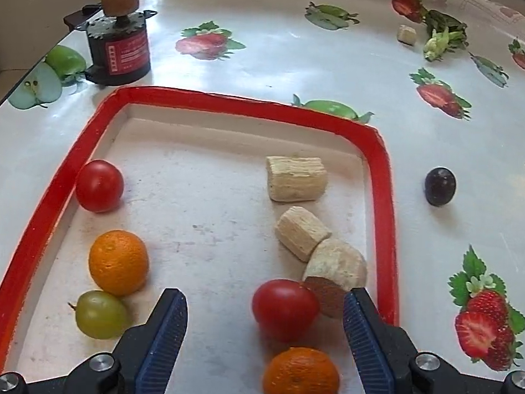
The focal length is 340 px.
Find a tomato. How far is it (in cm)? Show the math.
Location: (285, 308)
Endpoints: (256, 289), (309, 329)
Span in the image = sqrt((309 - 256)^2 + (329 - 289)^2) = 66 px
True span ≈ 3.3 cm
Depth = focal length * true span / span in the image = 340 * 3.3 / 66 = 17.0 cm
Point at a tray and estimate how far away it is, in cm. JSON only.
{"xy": [384, 198], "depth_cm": 21.2}
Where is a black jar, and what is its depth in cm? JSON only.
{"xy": [118, 51], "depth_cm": 26.0}
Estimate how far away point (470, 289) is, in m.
0.205
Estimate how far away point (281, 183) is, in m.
0.206
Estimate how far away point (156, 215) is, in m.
0.210
